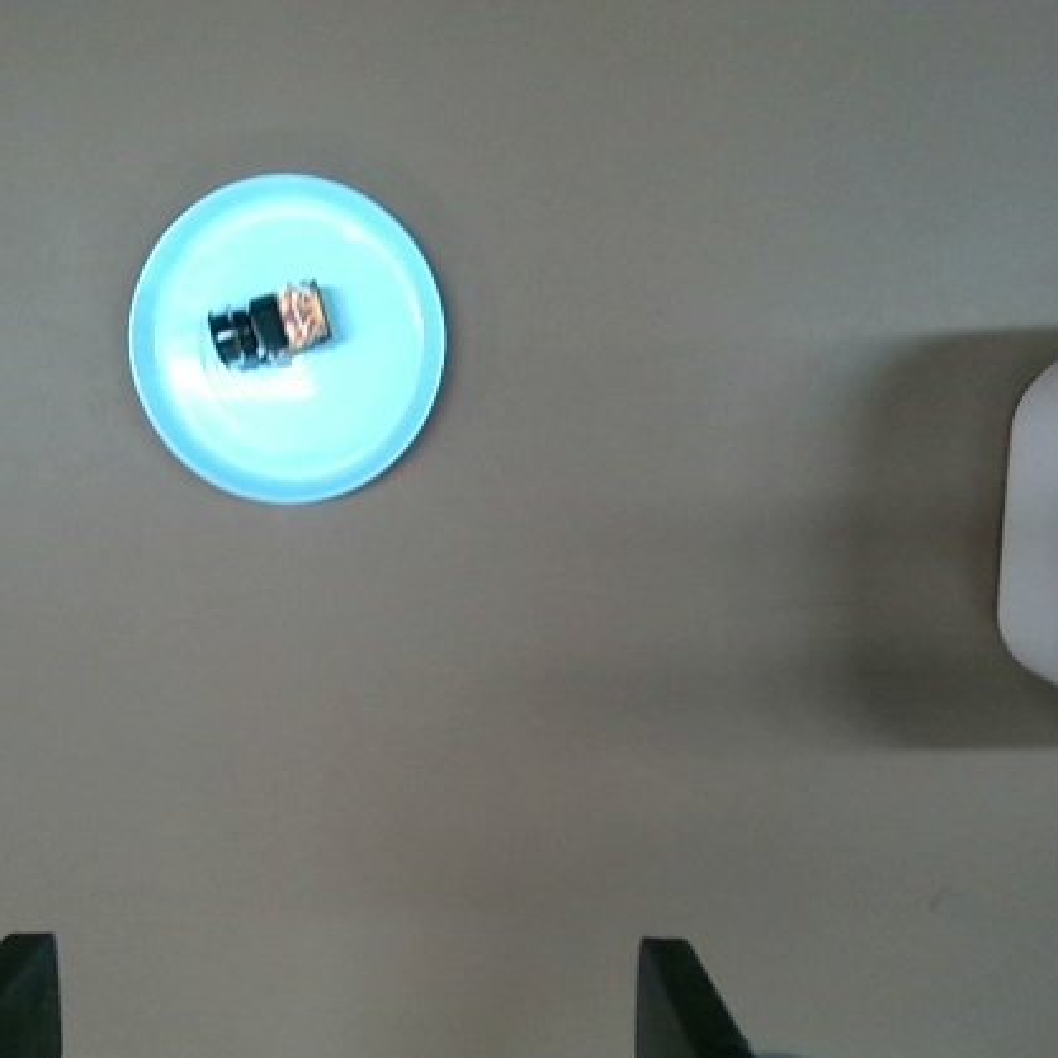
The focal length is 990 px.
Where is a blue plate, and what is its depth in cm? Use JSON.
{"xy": [305, 430], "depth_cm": 59.2}
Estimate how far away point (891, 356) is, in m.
0.58
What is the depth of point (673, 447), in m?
0.59
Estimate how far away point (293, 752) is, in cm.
63.6
